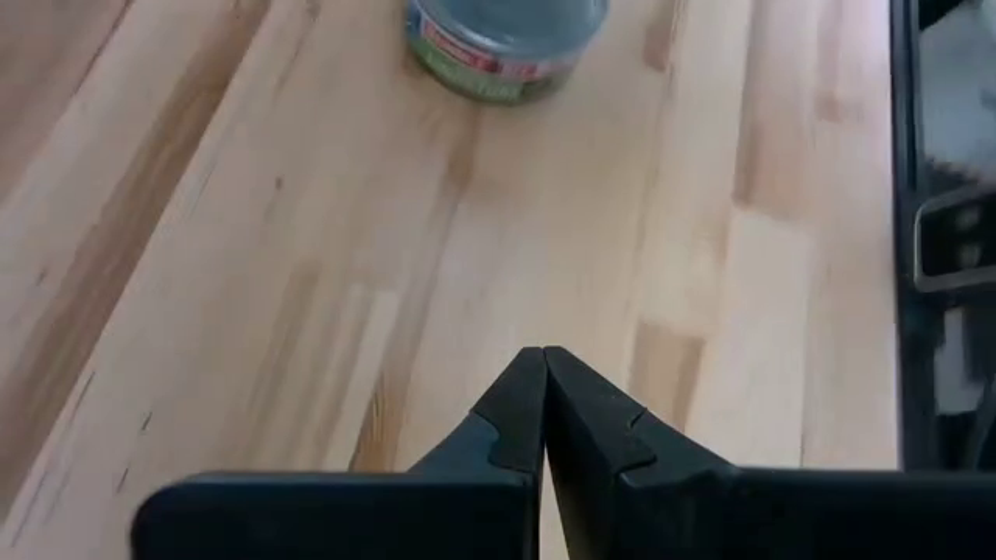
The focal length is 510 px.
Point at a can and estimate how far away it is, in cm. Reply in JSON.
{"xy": [506, 38], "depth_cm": 19.1}
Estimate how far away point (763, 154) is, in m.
0.250
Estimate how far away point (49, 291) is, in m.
0.160
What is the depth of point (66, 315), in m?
0.159
